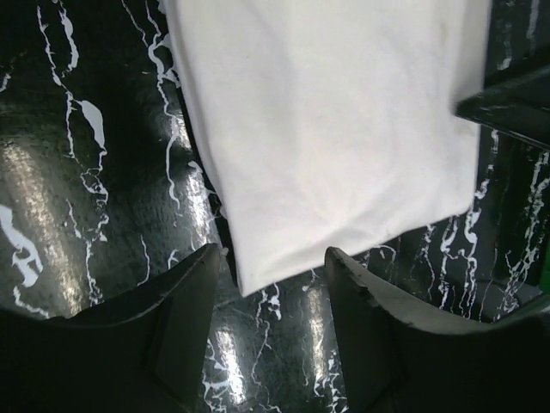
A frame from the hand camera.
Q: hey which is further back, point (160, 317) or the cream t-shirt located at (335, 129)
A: The cream t-shirt located at (335, 129).
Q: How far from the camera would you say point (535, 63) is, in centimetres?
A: Around 27.8 centimetres.
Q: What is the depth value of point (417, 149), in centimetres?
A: Around 26.0 centimetres.
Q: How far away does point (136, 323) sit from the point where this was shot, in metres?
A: Around 0.064 metres.
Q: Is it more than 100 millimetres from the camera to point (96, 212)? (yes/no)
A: Yes.
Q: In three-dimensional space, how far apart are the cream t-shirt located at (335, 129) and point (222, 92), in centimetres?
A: Around 8.1 centimetres.
